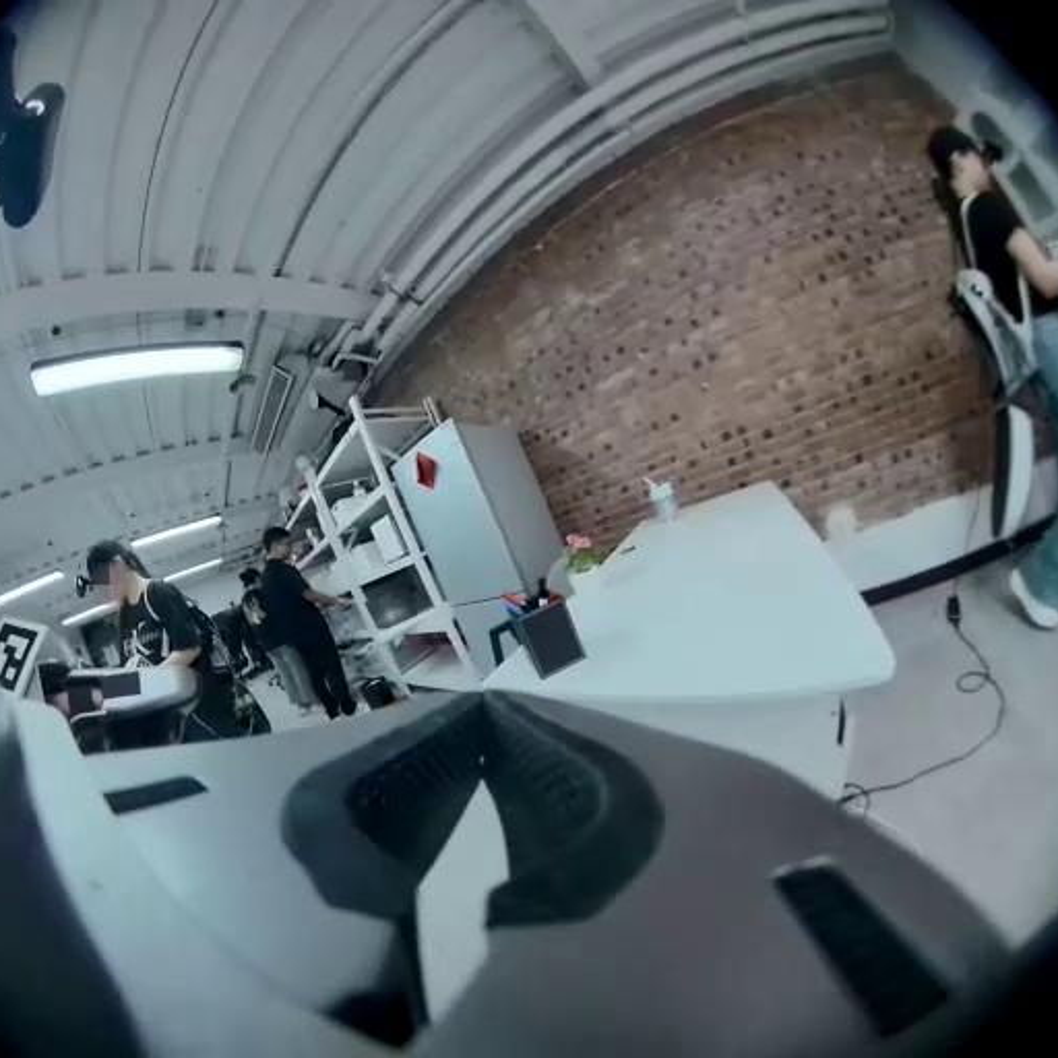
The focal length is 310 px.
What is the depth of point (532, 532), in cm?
156.8
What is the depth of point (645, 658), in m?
0.436
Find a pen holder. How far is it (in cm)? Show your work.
Pixel: (552, 637)
Edges: (528, 650), (572, 627)
Apparent span = √((572 - 528)² + (650 - 627)²) = 50 px
Actual span ≈ 8.4 cm
Depth = focal length · actual span / apparent span = 310 · 8.4 / 50 = 52.1 cm
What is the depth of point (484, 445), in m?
1.495
